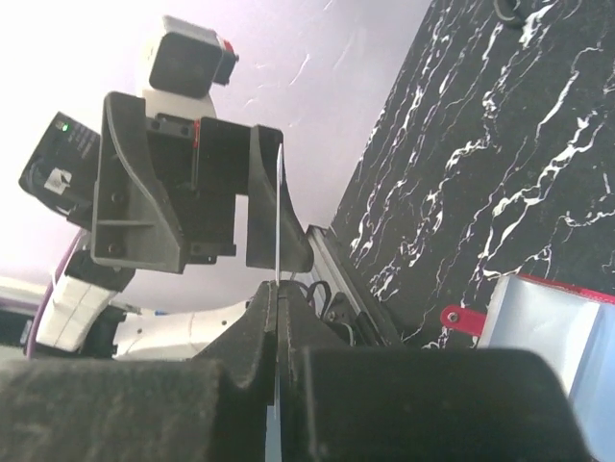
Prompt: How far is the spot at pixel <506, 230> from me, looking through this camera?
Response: 39.2 cm

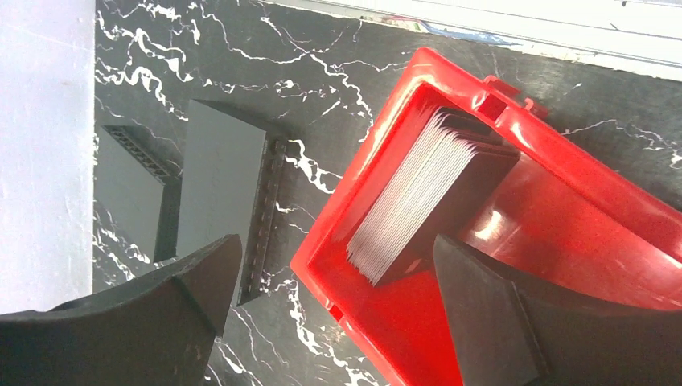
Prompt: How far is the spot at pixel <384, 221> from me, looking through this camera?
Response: 16.7 cm

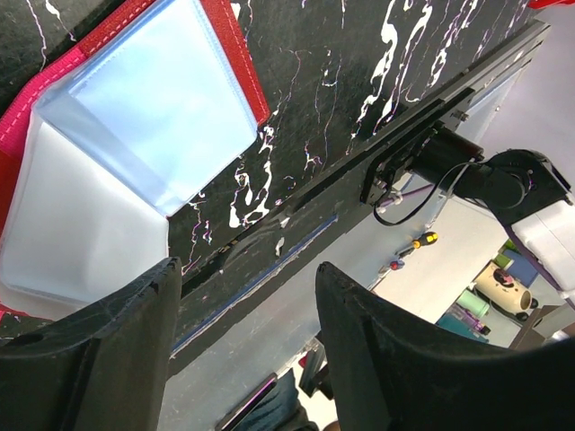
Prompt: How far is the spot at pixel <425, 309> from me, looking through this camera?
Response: 254.0 cm

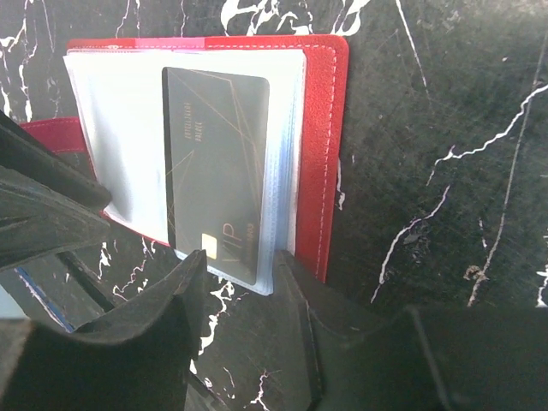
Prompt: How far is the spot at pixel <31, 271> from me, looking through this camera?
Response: 34.0 cm

